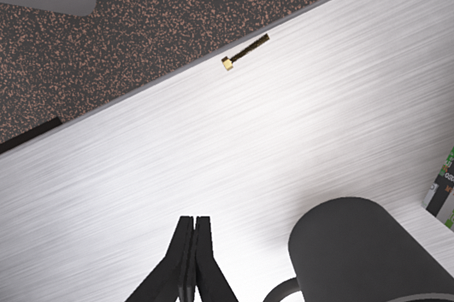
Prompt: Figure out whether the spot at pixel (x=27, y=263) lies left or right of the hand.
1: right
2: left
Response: 2

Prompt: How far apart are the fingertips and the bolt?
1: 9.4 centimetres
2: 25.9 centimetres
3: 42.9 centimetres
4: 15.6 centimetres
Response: 1

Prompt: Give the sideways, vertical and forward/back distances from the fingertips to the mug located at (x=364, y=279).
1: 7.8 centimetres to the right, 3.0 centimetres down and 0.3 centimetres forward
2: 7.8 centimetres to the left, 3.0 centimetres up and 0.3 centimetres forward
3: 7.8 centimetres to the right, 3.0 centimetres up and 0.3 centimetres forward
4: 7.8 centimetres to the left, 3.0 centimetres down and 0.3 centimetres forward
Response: 1

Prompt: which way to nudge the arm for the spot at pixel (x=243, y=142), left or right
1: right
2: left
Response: 1

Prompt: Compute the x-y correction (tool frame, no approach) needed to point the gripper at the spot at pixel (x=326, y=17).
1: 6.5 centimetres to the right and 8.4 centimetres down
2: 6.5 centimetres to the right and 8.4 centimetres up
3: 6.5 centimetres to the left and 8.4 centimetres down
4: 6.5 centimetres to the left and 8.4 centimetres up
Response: 2

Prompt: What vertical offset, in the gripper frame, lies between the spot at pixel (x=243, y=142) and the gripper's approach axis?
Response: 1.6 centimetres up

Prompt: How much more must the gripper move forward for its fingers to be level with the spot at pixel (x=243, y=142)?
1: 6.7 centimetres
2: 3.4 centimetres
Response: 1

